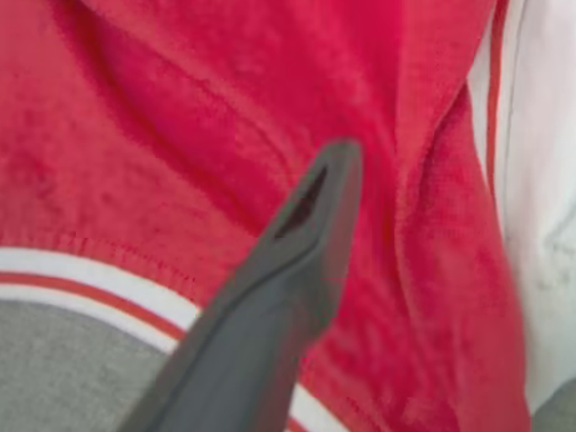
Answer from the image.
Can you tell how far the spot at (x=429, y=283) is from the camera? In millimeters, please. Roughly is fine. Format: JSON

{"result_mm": 148}

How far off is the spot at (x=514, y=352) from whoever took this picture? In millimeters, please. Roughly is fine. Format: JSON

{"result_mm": 138}

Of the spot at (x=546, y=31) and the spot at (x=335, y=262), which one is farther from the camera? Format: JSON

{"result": "spot at (x=546, y=31)"}

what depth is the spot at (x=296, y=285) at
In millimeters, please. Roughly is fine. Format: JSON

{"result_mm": 85}

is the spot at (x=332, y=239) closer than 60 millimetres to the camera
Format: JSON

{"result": false}

